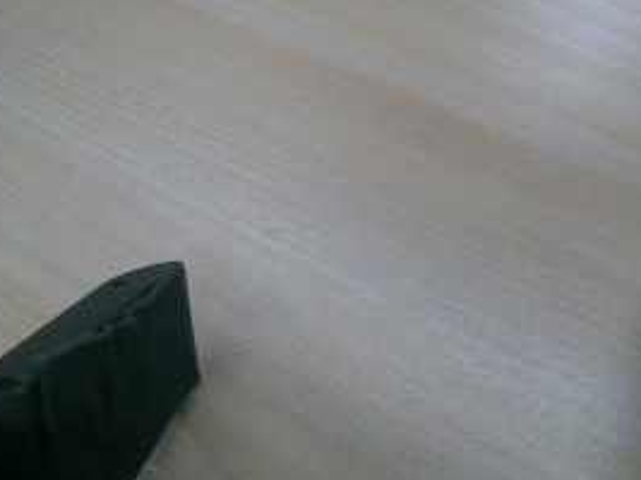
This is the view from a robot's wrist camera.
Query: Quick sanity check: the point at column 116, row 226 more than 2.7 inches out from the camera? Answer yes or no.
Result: yes
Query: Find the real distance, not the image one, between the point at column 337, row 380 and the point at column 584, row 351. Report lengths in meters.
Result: 0.050 meters
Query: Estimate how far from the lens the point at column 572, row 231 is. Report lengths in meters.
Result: 0.110 meters
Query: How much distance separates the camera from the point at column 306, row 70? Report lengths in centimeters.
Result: 13.9 centimeters
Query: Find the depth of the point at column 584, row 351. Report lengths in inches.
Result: 3.9 inches
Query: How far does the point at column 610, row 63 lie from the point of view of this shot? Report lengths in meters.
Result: 0.127 meters
